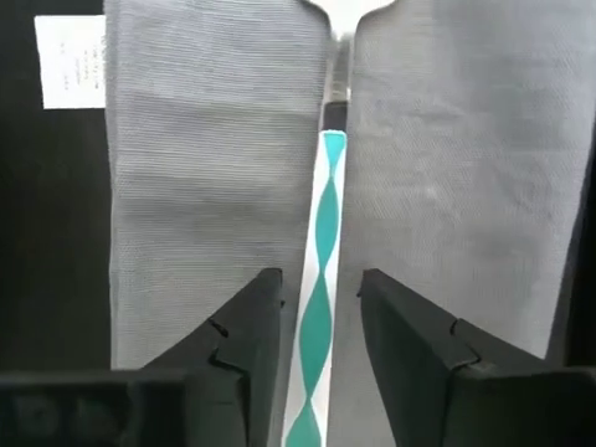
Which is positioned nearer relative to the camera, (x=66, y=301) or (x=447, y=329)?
(x=447, y=329)

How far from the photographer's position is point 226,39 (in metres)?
0.10

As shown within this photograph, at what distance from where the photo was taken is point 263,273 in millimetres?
102

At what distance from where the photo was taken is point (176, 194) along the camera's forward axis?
10.4 cm

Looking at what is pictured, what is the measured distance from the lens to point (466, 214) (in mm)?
102

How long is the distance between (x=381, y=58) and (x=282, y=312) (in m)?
0.07

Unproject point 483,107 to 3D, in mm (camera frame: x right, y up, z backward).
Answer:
(45, 28, -99)

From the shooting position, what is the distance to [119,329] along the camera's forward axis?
115 millimetres

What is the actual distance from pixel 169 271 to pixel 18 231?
0.05 meters

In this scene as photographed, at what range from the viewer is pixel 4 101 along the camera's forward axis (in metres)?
0.12

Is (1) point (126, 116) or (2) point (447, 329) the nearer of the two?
(2) point (447, 329)

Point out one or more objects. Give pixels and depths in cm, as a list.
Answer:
- teal-handled fork (323, 248): 10.5 cm
- grey napkin (194, 186): 10.3 cm

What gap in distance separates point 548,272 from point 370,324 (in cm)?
5.0

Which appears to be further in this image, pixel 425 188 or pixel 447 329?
pixel 425 188

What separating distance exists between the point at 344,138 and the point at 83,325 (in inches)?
3.79

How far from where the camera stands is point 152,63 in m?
0.10

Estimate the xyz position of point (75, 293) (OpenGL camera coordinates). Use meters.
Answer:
(-0.068, -0.021, -0.122)

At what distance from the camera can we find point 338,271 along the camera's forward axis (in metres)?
0.11
